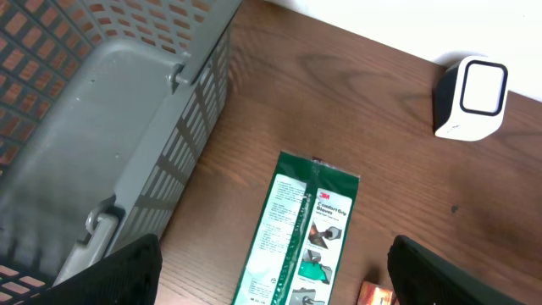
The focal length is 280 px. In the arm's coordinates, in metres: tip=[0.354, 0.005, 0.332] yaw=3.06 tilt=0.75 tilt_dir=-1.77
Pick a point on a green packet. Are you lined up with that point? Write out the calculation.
Green packet: pixel (289, 274)
Going straight down, the gripper lands at: (246, 236)
Offset right in the image ≈ 0.064 m
Offset up in the image ≈ -0.053 m
Image right, in the arm's axes = (cos(yaw), sin(yaw)) = (cos(3.06), sin(3.06)) = (-0.997, 0.082)
Image up, in the arm's axes = (-sin(yaw), cos(yaw)) = (-0.082, -0.997)
Move = offset right × image right + offset up × image up = 0.064 × (-0.997, 0.082) + (-0.053) × (-0.082, -0.997) = (-0.059, 0.058) m
Target = tip + move = (0.354, 0.005) + (-0.059, 0.058) = (0.295, 0.063) m
Distance to move = √((-0.059)² + 0.058²) = 0.083 m
Lined up (within 0.02 m)? 0.083 ≥ 0.02, so no
